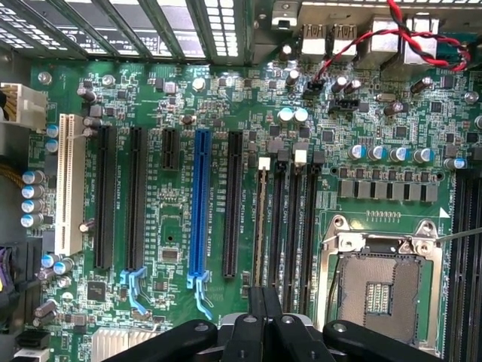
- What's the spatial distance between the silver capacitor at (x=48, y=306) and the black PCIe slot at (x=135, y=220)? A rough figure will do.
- 8 cm.
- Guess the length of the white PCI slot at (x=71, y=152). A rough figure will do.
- 8 cm.
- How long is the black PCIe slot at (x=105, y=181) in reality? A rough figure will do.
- 9 cm.
